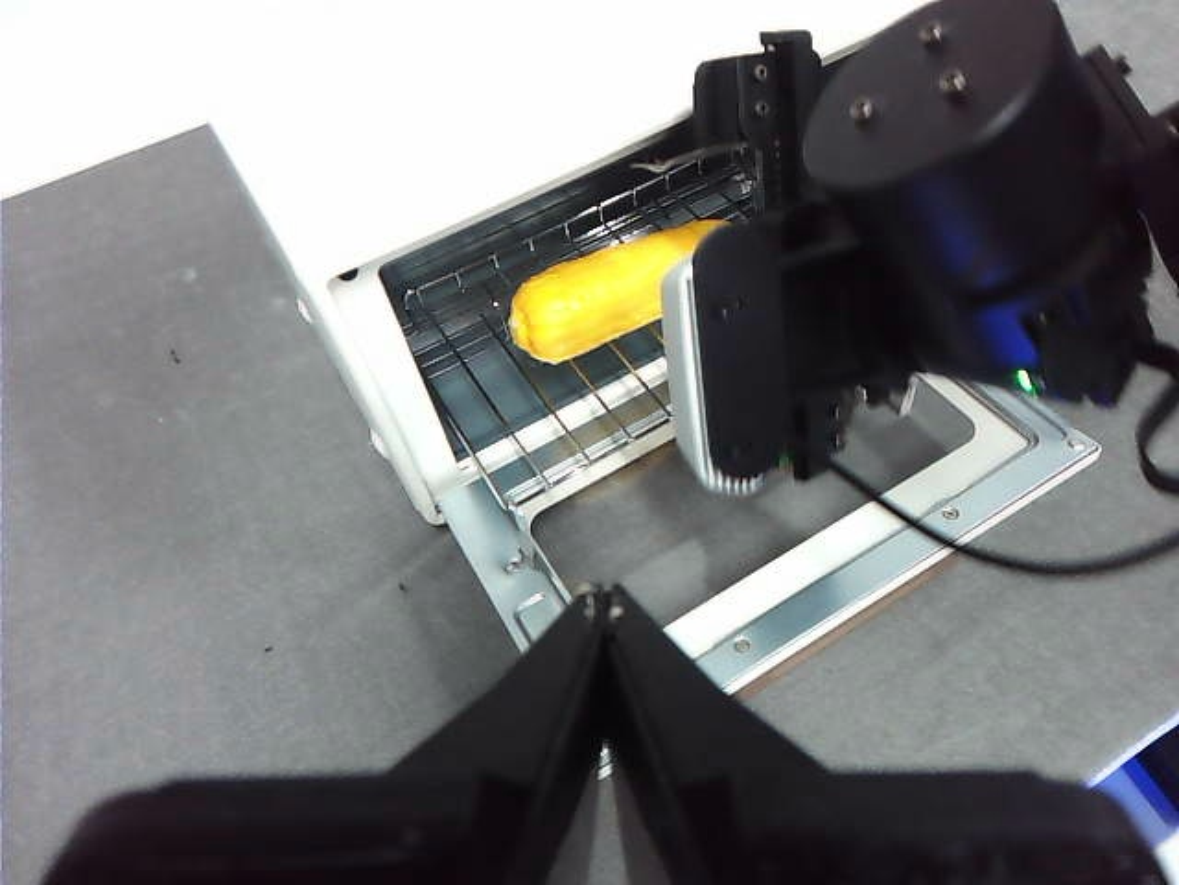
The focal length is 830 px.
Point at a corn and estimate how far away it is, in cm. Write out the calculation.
Location: (599, 305)
Edges: (606, 248), (641, 327)
Size in pixels = sqrt((641 - 606)**2 + (327 - 248)**2) = 86 px
True size ~ 4.0 cm
Distance from the camera = focal length * true size / size in pixels = 830 * 4.0 / 86 = 38.6 cm
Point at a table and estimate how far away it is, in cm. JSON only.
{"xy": [168, 463], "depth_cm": 51.1}
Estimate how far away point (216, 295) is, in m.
0.597
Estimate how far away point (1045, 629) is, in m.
0.399
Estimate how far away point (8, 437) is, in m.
0.537
